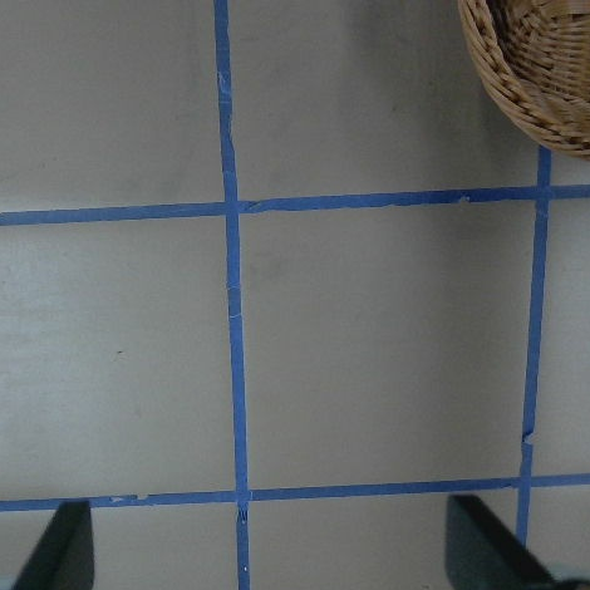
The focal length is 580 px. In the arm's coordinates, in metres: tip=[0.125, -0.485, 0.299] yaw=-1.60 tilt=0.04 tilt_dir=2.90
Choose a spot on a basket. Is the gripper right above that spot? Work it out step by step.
Basket: pixel (547, 55)
Spot straight below the gripper: (241, 325)
Gap right in the picture ≈ 0.218 m
Gap up in the picture ≈ 0.193 m
Picture right, in the arm's axes = (cos(yaw), sin(yaw)) = (cos(-1.60), sin(-1.60)) = (-0.029, -1.000)
Picture up, in the arm's axes = (-sin(yaw), cos(yaw)) = (1.000, -0.029)
Move = gap right · picture right + gap up · picture up = 0.218 · (-0.029, -1.000) + 0.193 · (1.000, -0.029) = (0.187, -0.224) m
Target = tip + move = (0.125, -0.485) + (0.187, -0.224) = (0.312, -0.709) m
Distance to move = √(0.187² + (-0.224)²) = 0.292 m
Lined up (within 0.02 m)? 0.292 ≥ 0.02, so no
